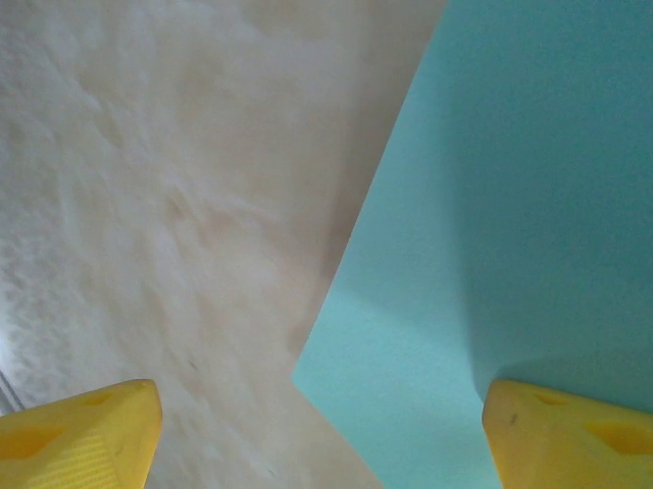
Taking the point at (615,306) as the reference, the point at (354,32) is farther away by 3 cm.
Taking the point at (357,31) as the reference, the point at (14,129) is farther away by 18 cm.
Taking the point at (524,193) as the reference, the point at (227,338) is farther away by 8 cm.
